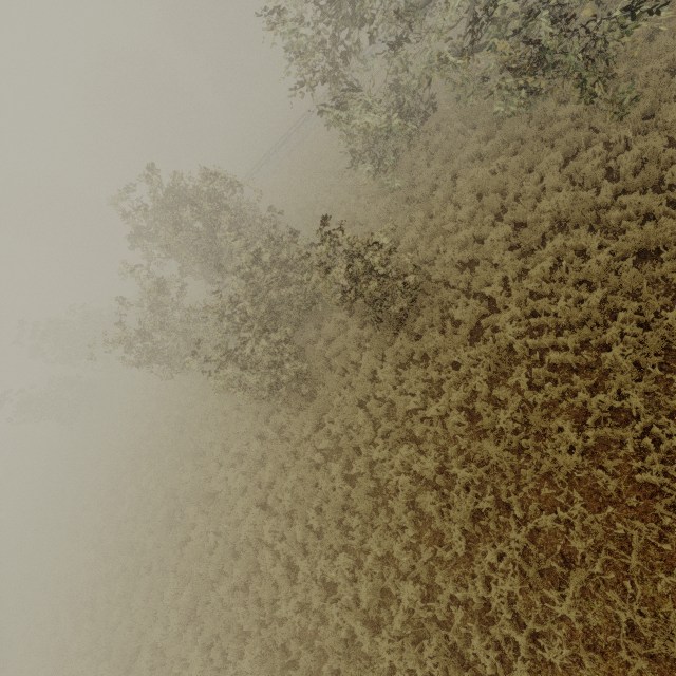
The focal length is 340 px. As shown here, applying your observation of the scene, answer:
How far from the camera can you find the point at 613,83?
10.4 metres

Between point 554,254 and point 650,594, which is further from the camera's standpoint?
point 554,254

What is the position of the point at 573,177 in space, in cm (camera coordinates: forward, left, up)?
(977, -680, 463)

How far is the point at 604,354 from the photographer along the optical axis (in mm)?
6797

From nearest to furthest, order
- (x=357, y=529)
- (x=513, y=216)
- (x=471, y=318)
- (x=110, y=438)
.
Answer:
(x=357, y=529)
(x=471, y=318)
(x=513, y=216)
(x=110, y=438)

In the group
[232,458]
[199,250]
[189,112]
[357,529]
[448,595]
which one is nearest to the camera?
[448,595]

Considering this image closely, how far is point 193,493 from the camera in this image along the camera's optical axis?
43.1 ft

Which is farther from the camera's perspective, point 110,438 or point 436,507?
point 110,438

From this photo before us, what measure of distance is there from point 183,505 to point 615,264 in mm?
16579

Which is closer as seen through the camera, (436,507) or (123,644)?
(436,507)

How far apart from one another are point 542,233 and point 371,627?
10720 millimetres

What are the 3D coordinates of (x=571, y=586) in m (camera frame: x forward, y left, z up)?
(5.55, -3.84, -4.08)

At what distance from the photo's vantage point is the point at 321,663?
7840 millimetres

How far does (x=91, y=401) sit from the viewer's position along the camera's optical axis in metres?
28.4

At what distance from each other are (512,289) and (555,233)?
2.11 meters

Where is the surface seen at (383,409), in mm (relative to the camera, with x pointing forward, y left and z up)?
(10047, -1366, -2119)

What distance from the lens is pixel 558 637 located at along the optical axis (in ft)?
17.8

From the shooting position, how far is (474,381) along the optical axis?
28.8 ft

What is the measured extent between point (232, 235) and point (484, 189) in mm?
8730

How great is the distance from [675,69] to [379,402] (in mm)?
12560

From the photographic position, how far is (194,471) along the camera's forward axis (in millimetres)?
13844

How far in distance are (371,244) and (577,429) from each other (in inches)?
234
